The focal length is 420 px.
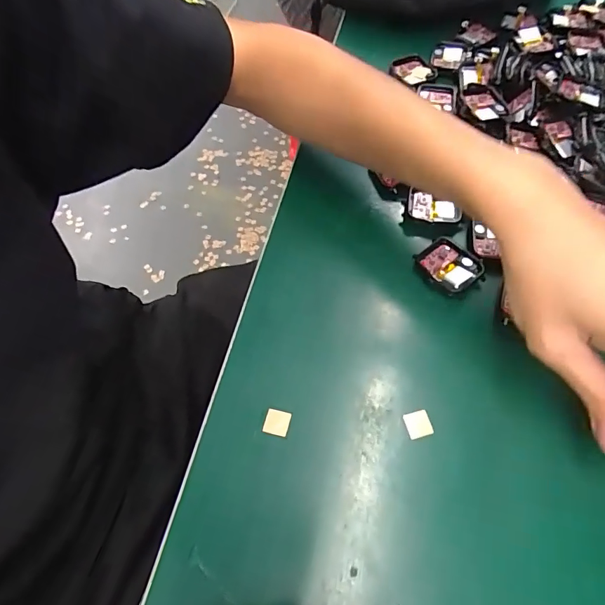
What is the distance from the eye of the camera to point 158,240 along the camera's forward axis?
129.8cm

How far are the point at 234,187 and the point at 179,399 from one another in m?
1.042

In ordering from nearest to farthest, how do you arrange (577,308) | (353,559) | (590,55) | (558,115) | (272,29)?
(577,308) < (353,559) < (272,29) < (558,115) < (590,55)

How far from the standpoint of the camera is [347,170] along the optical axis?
14.29 inches

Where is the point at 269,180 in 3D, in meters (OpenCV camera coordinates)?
(-0.107, -0.398, 1.377)

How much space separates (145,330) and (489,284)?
1.189ft

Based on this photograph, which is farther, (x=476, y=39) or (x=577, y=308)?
(x=476, y=39)

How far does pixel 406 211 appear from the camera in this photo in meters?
0.345

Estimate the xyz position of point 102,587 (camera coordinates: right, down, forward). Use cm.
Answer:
(-19.8, 28.1, 41.6)

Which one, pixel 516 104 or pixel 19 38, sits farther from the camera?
pixel 516 104

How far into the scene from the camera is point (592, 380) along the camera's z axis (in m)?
0.226

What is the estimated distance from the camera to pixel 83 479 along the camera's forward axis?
1.234 ft

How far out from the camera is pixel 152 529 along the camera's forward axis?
0.450 meters

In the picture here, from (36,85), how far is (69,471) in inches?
12.19

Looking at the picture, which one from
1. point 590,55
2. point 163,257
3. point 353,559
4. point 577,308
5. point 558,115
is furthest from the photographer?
point 163,257

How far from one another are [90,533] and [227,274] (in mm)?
312

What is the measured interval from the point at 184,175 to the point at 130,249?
1.015ft

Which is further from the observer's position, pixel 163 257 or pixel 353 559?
pixel 163 257

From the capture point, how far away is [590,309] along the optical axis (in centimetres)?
20.7

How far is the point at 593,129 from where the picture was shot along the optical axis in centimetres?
35.9

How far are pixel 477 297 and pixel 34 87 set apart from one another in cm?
32.4

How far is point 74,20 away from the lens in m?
0.224

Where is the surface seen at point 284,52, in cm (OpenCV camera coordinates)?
(-1.3, -18.4, 31.1)
